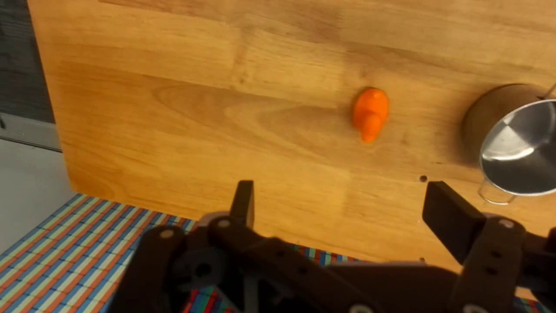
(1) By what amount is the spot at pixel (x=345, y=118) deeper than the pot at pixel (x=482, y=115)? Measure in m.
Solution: 0.061 m
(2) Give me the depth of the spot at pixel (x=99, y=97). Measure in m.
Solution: 0.431 m
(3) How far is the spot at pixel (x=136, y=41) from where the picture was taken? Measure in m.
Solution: 0.384 m
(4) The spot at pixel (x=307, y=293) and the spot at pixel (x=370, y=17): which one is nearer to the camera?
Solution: the spot at pixel (x=307, y=293)
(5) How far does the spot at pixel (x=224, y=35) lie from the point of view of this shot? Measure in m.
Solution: 0.361 m
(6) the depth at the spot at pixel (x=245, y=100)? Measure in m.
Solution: 0.391 m
